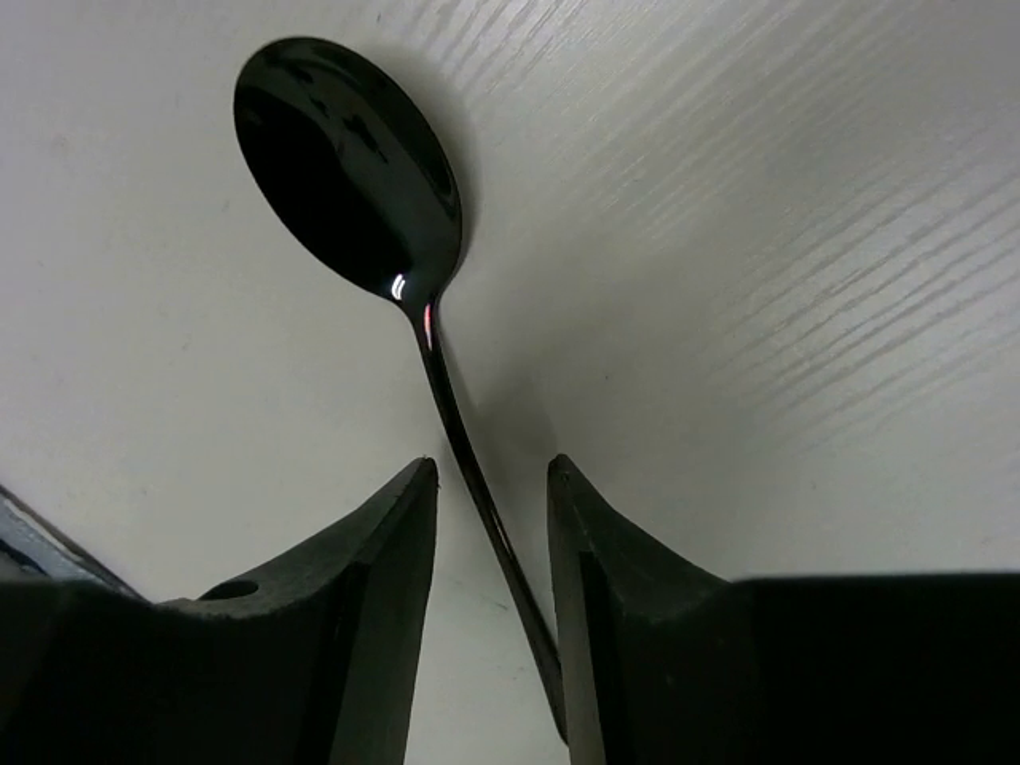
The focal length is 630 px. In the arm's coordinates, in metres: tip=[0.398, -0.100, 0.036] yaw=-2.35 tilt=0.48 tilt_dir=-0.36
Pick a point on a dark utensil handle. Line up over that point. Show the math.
Dark utensil handle: pixel (426, 325)
Going straight down, the gripper lands at: (500, 446)
Error right in the picture ≈ -0.015 m
Error up in the picture ≈ 0.033 m
Picture right, in the arm's axes = (cos(yaw), sin(yaw)) = (cos(-2.35), sin(-2.35)) = (-0.703, -0.711)
Picture up, in the arm's axes = (-sin(yaw), cos(yaw)) = (0.711, -0.703)
Move = error right * picture right + error up * picture up = -0.015 * (-0.703, -0.711) + 0.033 * (0.711, -0.703) = (0.034, -0.013) m
New position = tip + move = (0.398, -0.100) + (0.034, -0.013) = (0.432, -0.113) m
Distance to move = sqrt(0.034^2 + (-0.013)^2) = 0.036 m
Lined up to begin with (within 0.02 m)? 0.036 >= 0.02, so no
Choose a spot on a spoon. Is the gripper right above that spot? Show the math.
Spoon: pixel (345, 158)
Going straight down, the gripper lands at: (500, 446)
Error right in the picture ≈ -0.023 m
Error up in the picture ≈ 0.070 m
Picture right, in the arm's axes = (cos(yaw), sin(yaw)) = (cos(-2.35), sin(-2.35)) = (-0.703, -0.711)
Picture up, in the arm's axes = (-sin(yaw), cos(yaw)) = (0.711, -0.703)
Move = error right * picture right + error up * picture up = -0.023 * (-0.703, -0.711) + 0.070 * (0.711, -0.703) = (0.066, -0.033) m
New position = tip + move = (0.398, -0.100) + (0.066, -0.033) = (0.464, -0.133) m
Distance to move = sqrt(0.066^2 + (-0.033)^2) = 0.074 m
Lined up (within 0.02 m)? 0.074 >= 0.02, so no
